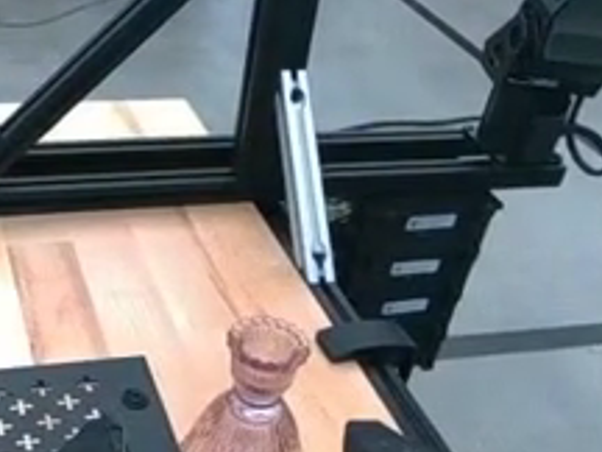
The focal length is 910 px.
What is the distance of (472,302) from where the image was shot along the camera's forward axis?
2118 millimetres

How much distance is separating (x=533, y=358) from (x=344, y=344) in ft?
4.947

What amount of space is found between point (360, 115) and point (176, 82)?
1.876 feet

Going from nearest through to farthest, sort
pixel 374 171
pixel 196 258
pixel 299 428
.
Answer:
pixel 299 428, pixel 196 258, pixel 374 171

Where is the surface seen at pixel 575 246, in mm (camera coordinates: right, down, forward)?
(677, 60, 2415)

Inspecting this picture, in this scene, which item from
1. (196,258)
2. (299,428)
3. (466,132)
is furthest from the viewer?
(466,132)

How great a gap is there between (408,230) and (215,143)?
174 mm

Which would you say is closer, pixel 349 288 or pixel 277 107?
pixel 277 107

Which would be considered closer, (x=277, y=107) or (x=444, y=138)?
(x=277, y=107)

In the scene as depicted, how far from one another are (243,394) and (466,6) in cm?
357.6

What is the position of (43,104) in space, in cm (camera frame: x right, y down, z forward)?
(-17.4, -8.1, 59.6)

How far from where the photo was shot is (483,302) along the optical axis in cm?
212.6

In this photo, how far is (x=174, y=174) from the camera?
0.684m

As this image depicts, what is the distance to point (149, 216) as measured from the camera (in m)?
0.655

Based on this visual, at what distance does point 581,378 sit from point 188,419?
1602mm

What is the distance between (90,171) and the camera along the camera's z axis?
67.0 cm

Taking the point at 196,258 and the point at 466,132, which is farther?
the point at 466,132

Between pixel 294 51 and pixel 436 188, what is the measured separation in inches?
7.16

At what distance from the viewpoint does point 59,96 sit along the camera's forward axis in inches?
23.53

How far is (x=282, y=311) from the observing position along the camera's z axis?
1.936 feet

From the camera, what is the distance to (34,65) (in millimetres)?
2841

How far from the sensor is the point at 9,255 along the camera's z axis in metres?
0.583

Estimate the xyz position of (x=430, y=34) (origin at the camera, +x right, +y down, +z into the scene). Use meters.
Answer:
(0.466, -0.711, 3.602)
